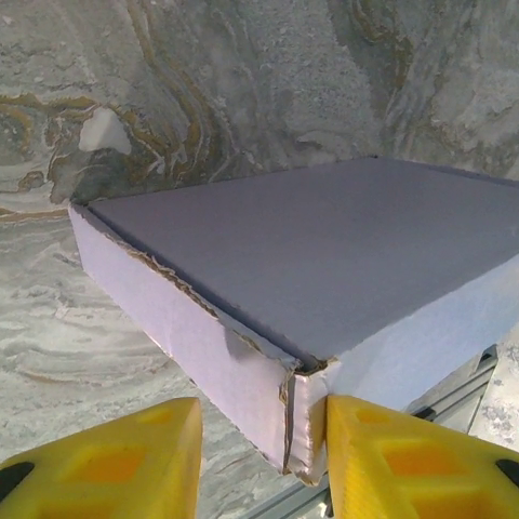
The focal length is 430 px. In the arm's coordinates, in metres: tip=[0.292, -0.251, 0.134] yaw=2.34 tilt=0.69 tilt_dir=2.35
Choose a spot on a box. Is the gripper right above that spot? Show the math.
Box: at (358, 278)
Going straight down, the gripper lands at: (252, 412)
Gap right in the image ≈ 0.042 m
Gap up in the image ≈ 0.018 m
Image right, in the arm's axes = (cos(yaw), sin(yaw)) = (cos(2.34), sin(2.34)) = (-0.696, 0.718)
Image up, in the arm's axes = (-sin(yaw), cos(yaw)) = (-0.718, -0.696)
Move = gap right · image right + gap up · image up = 0.042 · (-0.696, 0.718) + 0.018 · (-0.718, -0.696) = (-0.042, 0.018) m
Goal = tip + move = (0.292, -0.251) + (-0.042, 0.018) = (0.250, -0.233) m
Length of the move = √((-0.042)² + 0.018²) = 0.046 m
Lined up (within 0.02 m)? 0.046 ≥ 0.02, so no
